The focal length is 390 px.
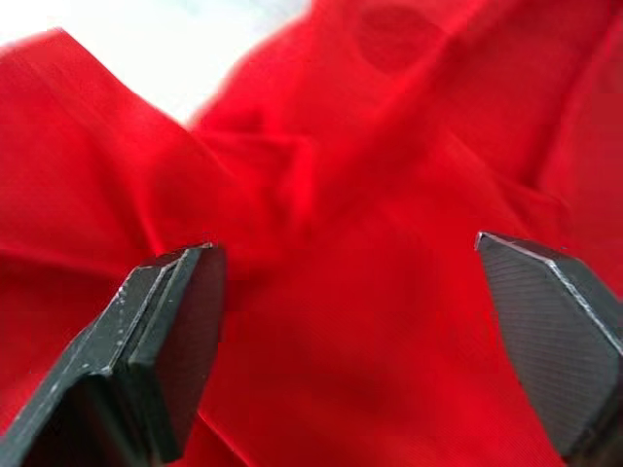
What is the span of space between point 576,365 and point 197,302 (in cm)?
6.9

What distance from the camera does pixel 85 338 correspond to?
0.199 ft

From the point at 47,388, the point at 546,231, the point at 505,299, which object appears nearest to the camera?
the point at 47,388

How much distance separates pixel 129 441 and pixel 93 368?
0.048 ft

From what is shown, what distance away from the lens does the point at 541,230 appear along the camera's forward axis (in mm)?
137

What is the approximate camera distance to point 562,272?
0.071 meters

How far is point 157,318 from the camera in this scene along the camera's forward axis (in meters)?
0.063

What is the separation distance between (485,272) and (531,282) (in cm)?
2.0

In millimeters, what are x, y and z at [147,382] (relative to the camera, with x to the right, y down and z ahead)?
(-25, 23, 57)

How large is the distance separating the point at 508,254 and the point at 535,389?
29mm

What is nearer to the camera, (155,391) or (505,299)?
(155,391)

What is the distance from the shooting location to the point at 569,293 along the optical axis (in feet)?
0.221

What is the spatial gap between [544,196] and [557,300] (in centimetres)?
8.7

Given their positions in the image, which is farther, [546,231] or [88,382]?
[546,231]

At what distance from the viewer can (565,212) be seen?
5.46 inches

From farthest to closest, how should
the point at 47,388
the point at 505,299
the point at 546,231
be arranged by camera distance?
the point at 546,231, the point at 505,299, the point at 47,388

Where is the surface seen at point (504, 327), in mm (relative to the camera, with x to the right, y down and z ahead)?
(45, 22, 88)

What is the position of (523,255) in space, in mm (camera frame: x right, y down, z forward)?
(45, 5, 82)

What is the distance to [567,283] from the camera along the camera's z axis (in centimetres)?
6.9

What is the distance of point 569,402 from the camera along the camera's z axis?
6.6 cm

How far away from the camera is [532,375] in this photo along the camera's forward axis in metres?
0.077

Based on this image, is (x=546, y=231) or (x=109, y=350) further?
(x=546, y=231)
